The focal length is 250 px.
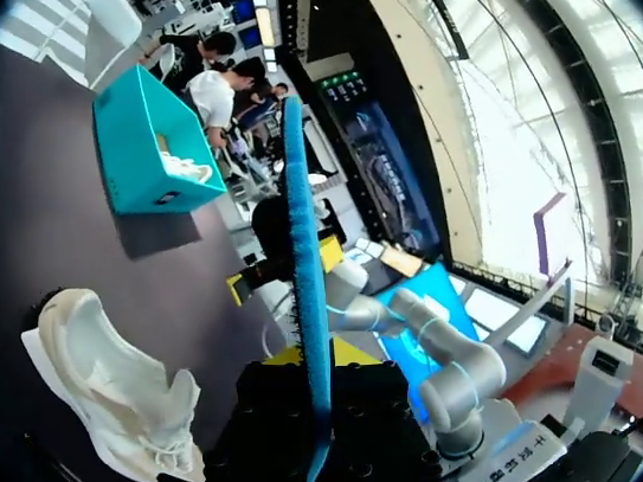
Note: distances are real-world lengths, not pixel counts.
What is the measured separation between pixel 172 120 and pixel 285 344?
0.976m

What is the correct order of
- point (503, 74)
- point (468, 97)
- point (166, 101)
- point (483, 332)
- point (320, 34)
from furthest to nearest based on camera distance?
point (320, 34) > point (468, 97) > point (503, 74) > point (483, 332) > point (166, 101)

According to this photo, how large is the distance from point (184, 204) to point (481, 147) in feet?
20.345

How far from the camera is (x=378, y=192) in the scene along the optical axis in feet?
22.520

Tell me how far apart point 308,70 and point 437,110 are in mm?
3976

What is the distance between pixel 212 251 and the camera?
755mm

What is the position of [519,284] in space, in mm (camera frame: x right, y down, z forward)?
(4097, 901, 3947)

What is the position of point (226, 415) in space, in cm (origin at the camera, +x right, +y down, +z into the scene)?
(-19.4, 35.4, 39.3)

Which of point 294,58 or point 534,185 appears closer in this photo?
point 534,185

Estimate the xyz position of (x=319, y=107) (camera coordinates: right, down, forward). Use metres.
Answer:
(-0.075, -3.961, 6.675)

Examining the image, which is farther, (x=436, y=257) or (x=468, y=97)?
(x=436, y=257)

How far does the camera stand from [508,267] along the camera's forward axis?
4.472 meters

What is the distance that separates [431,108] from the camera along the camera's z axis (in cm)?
523.6

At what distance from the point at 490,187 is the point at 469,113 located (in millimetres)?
1864

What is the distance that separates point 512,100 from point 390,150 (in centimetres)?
379.5

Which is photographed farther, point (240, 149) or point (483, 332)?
point (483, 332)

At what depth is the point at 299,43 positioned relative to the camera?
5.936 metres

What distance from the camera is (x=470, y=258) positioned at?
5861 millimetres

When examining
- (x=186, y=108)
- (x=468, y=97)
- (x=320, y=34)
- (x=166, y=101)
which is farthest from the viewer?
(x=320, y=34)

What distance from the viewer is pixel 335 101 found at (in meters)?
6.398

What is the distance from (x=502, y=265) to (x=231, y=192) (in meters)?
5.677

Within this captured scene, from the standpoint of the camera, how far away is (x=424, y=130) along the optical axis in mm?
5599

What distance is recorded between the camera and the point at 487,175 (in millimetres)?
4769
